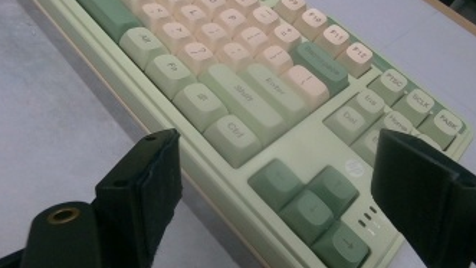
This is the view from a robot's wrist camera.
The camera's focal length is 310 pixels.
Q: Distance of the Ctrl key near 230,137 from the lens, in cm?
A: 14.0
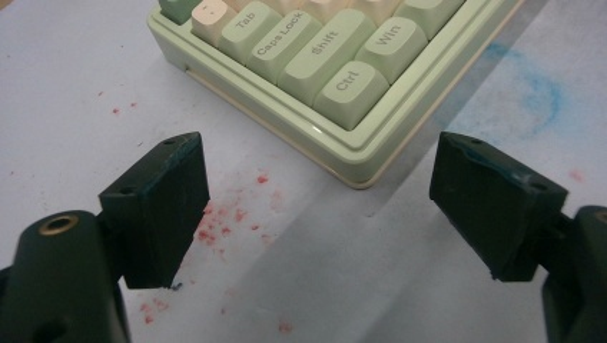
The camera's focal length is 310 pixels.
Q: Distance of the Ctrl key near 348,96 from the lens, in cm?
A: 10.3
